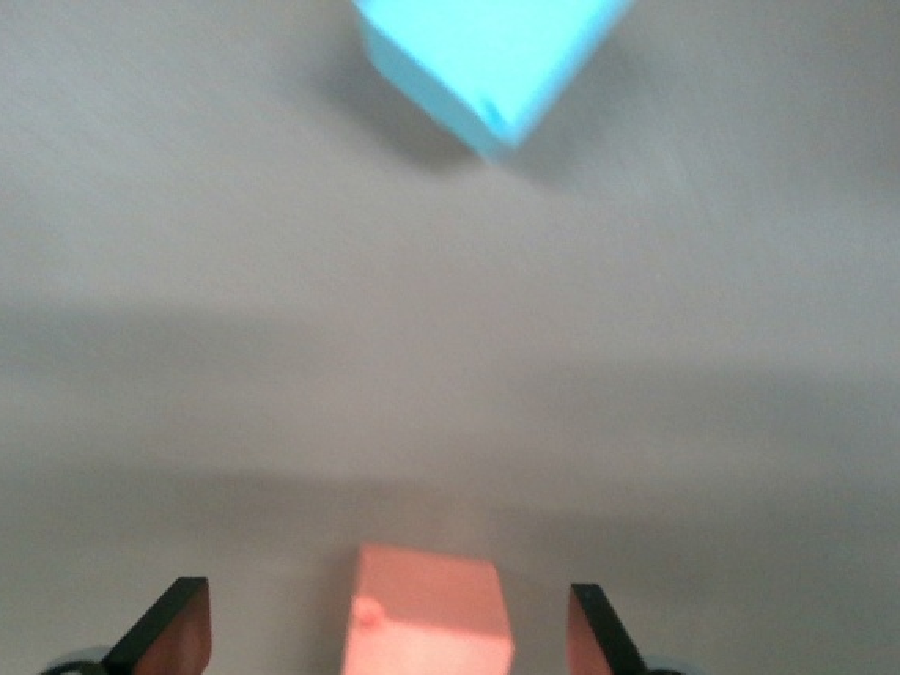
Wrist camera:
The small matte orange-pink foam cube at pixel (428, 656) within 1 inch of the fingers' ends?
no

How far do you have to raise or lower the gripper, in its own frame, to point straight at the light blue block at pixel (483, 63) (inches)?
6.0 inches up

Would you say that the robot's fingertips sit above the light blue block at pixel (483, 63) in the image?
no

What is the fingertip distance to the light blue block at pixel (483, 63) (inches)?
6.2 inches

